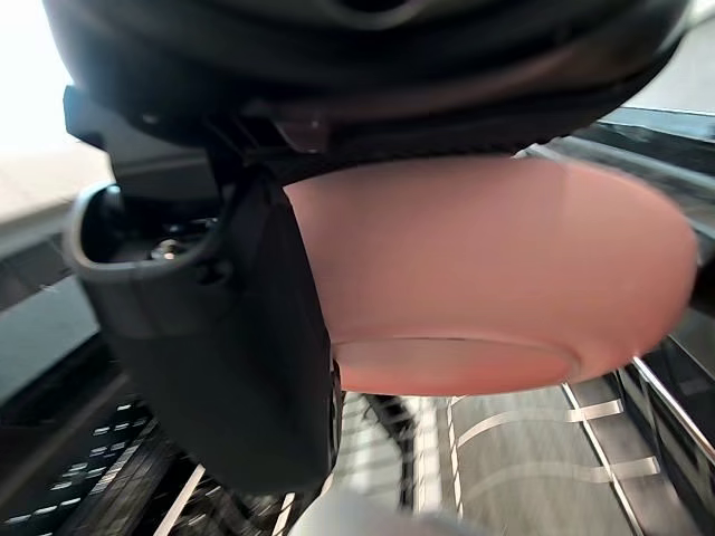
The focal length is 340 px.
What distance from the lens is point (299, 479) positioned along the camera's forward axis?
0.236 ft

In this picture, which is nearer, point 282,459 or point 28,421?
point 282,459

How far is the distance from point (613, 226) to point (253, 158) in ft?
0.325

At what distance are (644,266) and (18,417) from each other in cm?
26.0

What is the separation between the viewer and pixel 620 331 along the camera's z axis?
0.112 m

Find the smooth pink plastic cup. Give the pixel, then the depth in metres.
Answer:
(493, 257), 0.102 metres

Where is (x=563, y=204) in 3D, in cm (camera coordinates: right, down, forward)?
(5.5, -1.9, 9.5)

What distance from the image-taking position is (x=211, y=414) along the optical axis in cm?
5.7

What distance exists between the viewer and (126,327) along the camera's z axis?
0.161 ft

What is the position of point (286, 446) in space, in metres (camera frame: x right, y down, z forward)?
(-0.015, 0.033, 0.066)

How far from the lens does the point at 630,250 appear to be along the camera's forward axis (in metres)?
0.101

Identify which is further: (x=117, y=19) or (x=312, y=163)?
(x=312, y=163)

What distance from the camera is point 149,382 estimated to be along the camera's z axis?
5.3cm

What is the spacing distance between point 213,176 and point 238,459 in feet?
0.173

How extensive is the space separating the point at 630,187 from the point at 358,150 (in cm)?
8.2

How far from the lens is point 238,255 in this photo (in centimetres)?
4.9

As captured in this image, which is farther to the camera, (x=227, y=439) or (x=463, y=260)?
(x=463, y=260)

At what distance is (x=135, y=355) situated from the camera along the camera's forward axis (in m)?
0.051
